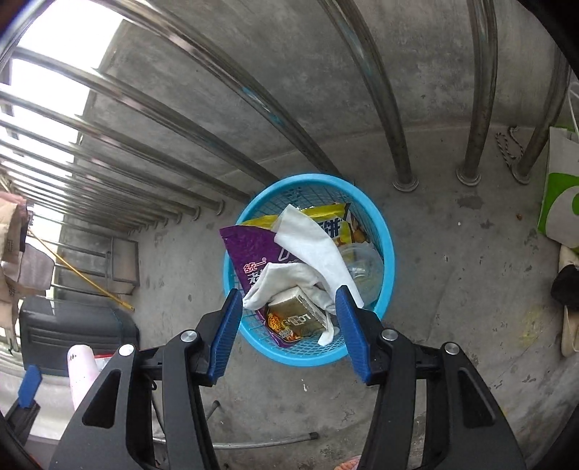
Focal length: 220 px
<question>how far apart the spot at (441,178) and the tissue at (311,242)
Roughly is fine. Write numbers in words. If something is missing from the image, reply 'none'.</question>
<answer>Thirty-four centimetres.</answer>
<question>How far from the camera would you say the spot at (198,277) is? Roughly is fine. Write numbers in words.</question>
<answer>Seventy-four centimetres.</answer>
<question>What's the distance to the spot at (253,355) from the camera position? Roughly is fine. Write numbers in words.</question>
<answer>Fifty-four centimetres.</answer>
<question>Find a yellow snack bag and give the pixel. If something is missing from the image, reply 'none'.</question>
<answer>(326,217)</answer>
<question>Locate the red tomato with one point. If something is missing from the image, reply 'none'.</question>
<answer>none</answer>
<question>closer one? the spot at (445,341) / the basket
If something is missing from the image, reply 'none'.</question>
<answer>The basket.</answer>
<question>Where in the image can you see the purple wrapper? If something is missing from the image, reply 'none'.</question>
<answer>(246,253)</answer>
